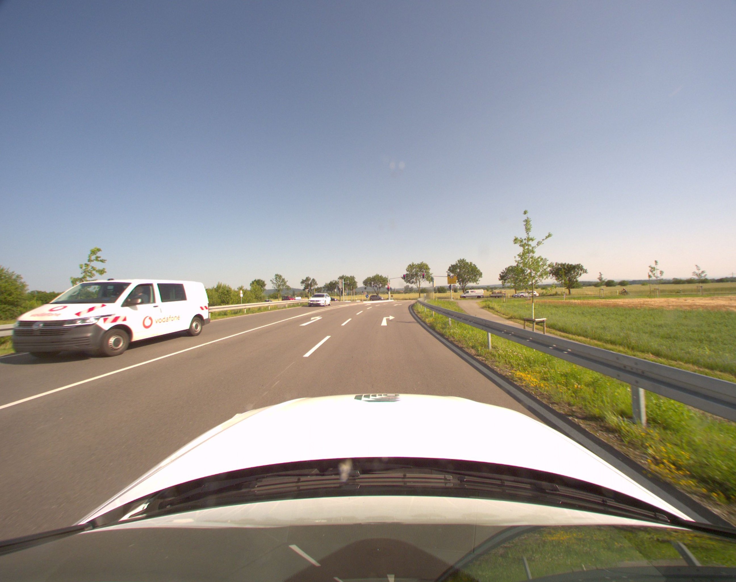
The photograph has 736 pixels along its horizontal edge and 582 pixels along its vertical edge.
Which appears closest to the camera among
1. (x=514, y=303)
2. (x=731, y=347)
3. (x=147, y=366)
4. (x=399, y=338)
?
(x=147, y=366)

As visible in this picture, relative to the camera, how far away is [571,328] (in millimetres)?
20502

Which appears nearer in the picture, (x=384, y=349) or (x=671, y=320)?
(x=384, y=349)

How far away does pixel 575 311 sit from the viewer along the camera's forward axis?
101 ft

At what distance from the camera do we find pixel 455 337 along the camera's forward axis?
8.82 m

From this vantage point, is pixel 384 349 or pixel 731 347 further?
pixel 731 347

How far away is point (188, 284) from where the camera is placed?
9630 mm

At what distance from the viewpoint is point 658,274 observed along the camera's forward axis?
46.9m

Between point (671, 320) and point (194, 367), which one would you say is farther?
point (671, 320)

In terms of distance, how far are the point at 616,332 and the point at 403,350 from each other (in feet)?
58.4

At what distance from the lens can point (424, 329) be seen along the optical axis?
1068cm

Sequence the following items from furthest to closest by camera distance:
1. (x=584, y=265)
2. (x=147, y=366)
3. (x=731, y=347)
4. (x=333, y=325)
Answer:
(x=584, y=265), (x=731, y=347), (x=333, y=325), (x=147, y=366)

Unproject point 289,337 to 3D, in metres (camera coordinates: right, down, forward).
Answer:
(-2.80, 1.60, 9.22)

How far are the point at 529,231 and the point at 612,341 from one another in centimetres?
1080

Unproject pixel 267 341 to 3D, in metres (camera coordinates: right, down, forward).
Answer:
(-3.24, 1.59, 8.47)

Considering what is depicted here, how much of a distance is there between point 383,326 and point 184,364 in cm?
732

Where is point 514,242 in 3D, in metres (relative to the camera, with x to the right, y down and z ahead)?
(6.11, -2.01, 11.94)

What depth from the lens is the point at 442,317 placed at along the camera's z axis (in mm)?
13909

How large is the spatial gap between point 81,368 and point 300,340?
4747 mm

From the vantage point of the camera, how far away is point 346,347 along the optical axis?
7.37 meters

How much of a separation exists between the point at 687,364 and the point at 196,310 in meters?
19.8

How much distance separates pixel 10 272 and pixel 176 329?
6633 cm

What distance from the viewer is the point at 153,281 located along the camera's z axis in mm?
9089
